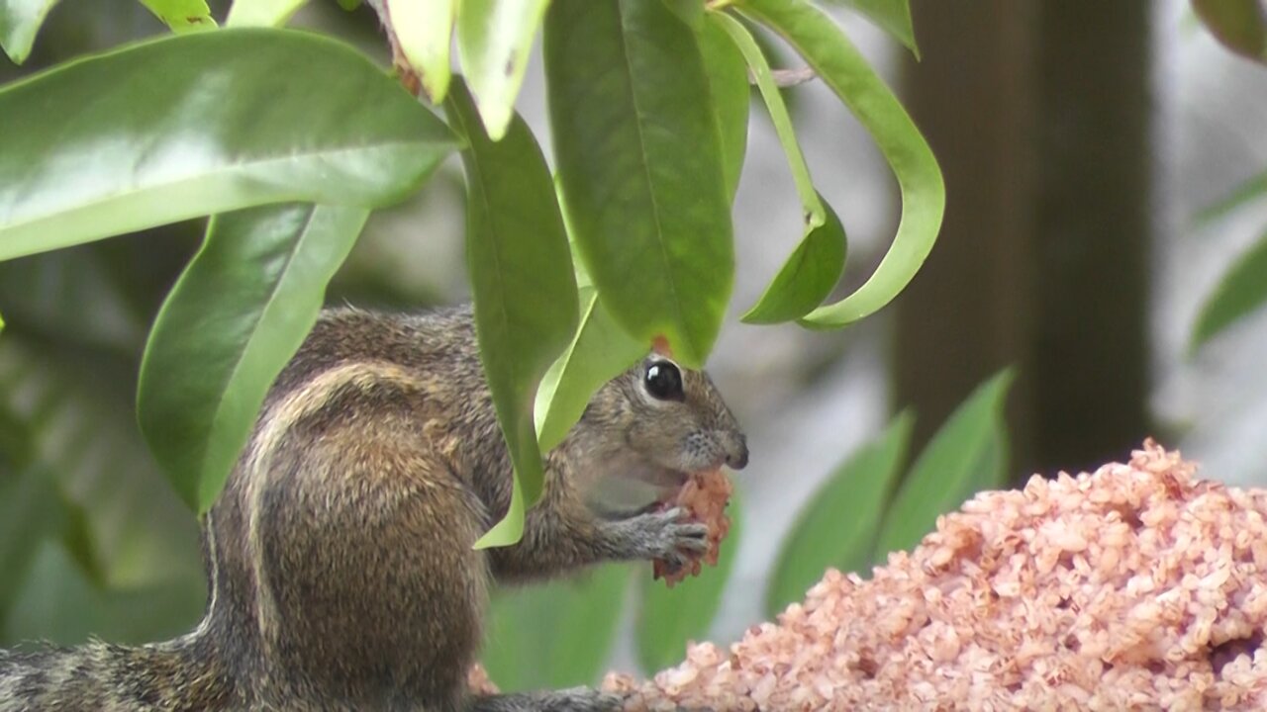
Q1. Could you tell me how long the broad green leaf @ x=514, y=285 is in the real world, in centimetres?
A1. 9.5 centimetres.

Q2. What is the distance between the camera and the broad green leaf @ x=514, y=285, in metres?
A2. 0.480 metres.

